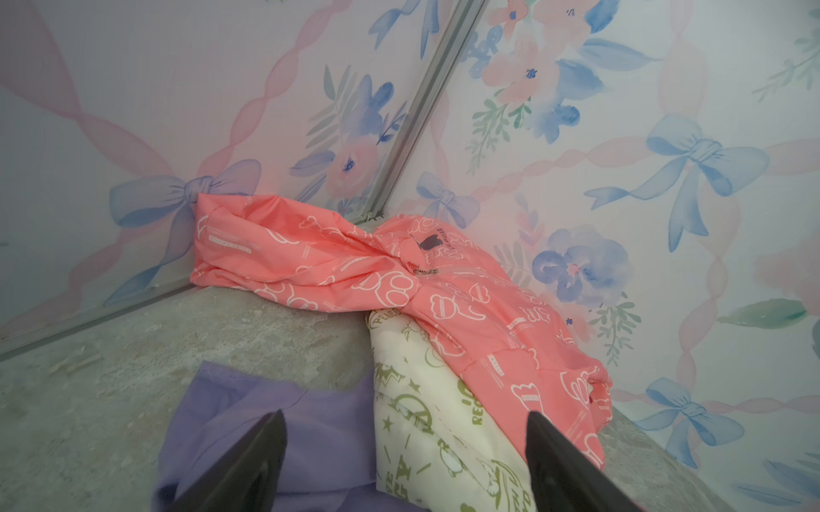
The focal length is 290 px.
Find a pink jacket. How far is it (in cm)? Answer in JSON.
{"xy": [280, 248], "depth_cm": 31.7}
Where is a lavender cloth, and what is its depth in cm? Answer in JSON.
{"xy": [329, 466], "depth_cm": 18.6}
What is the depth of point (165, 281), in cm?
33.4
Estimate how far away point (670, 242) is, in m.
0.456
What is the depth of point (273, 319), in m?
0.316
